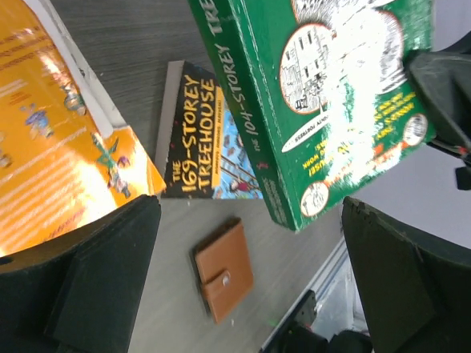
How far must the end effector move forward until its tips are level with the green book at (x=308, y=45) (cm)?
Still 5.9 cm.
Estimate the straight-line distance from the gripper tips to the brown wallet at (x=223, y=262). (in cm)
Roughly 24.6 cm.
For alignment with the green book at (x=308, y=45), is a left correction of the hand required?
No.
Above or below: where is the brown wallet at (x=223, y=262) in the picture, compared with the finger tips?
The brown wallet at (x=223, y=262) appears below the finger tips in the picture.
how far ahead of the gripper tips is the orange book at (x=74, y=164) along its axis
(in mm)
62 mm from the fingertips.
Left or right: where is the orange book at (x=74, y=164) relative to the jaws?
Easy: left.
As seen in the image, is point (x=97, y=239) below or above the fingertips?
In the image, point (x=97, y=239) is below the fingertips.
